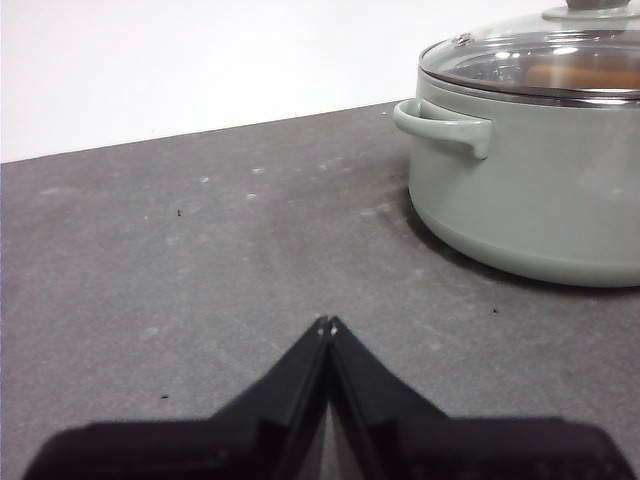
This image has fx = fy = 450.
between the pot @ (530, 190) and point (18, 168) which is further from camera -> point (18, 168)
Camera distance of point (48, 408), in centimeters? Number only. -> 27.2
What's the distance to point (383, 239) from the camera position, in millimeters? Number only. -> 401
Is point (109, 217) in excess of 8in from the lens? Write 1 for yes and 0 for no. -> 1
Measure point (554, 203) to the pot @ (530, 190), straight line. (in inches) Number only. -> 0.6
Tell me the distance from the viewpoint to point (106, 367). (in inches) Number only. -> 11.7
